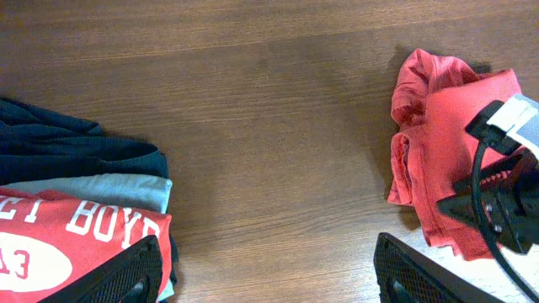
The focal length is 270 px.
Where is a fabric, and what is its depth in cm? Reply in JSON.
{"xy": [434, 135], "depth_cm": 33.5}
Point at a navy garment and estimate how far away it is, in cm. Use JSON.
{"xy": [55, 146], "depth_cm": 34.3}
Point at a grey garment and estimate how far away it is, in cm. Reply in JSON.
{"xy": [122, 189], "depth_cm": 30.2}
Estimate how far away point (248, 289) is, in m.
0.381
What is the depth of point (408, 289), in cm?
7.5
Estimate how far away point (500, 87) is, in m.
0.327
